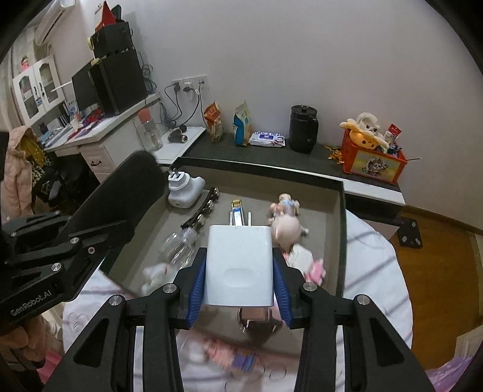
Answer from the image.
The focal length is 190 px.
Operator: Between the white plug adapter @ (x=184, y=193) and the spot at pixel (x=170, y=321), what's closest to the camera? Reply in plain English.
Robot: In this photo, of the white plug adapter @ (x=184, y=193) and the spot at pixel (x=170, y=321), the one closer to the camera is the spot at pixel (x=170, y=321).
Operator: Depth reading at the tray @ (x=340, y=229)? Reply in plain English.
Robot: The photo places the tray @ (x=340, y=229) at a depth of 0.211 meters.
Operator: camera to the white charger @ (x=240, y=262) distance pls
Reply in plain English.
Robot: From the look of it, the white charger @ (x=240, y=262) is 0.101 meters from the camera.
Operator: Which has the lower depth value, the doll @ (x=286, y=223) or the hair clip @ (x=203, y=212)? Reply in plain English.
Robot: The nearer to the camera, of the doll @ (x=286, y=223) and the hair clip @ (x=203, y=212), is the doll.
Operator: Of the spot at pixel (x=97, y=246) and the spot at pixel (x=218, y=140), which is a longer way from the camera? Reply in plain English.
Robot: Of the spot at pixel (x=97, y=246) and the spot at pixel (x=218, y=140), the camera is farther from the spot at pixel (x=218, y=140).
Operator: I want to know how far the spot at pixel (x=219, y=297) is from the camera. Reply in plain English.
Robot: The z-distance from the camera to the spot at pixel (x=219, y=297) is 0.092 meters.
Operator: What's the depth of the spot at pixel (x=92, y=222) in this frame? Reply in plain English.
Robot: The camera sees the spot at pixel (x=92, y=222) at a depth of 0.098 meters.
Operator: Tell me the distance from the viewpoint to the spot at pixel (x=312, y=225). Reply in plain English.
Robot: The camera is separated from the spot at pixel (x=312, y=225) by 0.265 meters.
